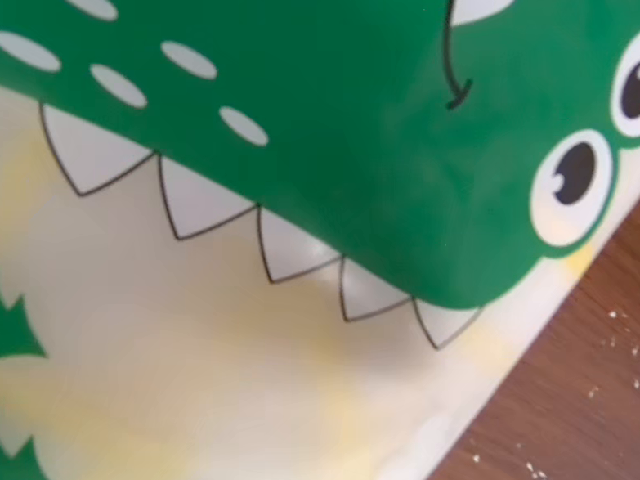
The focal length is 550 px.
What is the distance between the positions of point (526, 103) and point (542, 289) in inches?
1.68

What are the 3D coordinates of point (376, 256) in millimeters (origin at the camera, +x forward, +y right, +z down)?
(109, 10, 3)

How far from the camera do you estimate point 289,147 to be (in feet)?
0.310

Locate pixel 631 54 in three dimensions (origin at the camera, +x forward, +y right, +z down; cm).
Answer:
(12.4, 6.4, -3.7)

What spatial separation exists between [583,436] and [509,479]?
0.113ft

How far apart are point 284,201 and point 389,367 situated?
42mm

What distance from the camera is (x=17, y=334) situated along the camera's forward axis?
87 millimetres

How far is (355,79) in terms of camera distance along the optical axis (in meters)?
0.094

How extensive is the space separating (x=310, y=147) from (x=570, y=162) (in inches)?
2.42

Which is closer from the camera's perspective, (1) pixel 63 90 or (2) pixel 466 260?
(1) pixel 63 90

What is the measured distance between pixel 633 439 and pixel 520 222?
0.155 meters

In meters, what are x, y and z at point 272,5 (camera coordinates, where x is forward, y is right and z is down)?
(0.083, -0.008, -0.034)

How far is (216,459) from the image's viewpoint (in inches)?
4.31

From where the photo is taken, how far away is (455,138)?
0.107 metres

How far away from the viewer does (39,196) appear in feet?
0.265

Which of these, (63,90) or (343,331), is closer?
(63,90)

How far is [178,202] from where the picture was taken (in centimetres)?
9.0

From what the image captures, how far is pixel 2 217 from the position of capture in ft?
0.262

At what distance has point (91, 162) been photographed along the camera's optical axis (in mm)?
83

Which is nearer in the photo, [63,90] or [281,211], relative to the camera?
[63,90]
